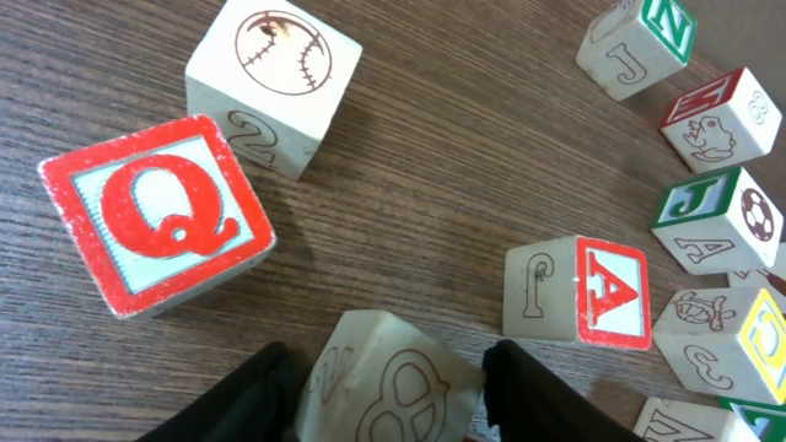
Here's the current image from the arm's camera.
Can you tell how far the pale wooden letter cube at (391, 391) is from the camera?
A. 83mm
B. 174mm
A. 83mm
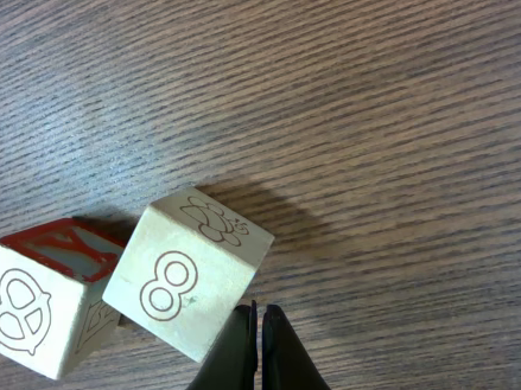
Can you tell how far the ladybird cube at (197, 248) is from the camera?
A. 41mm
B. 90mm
B. 90mm
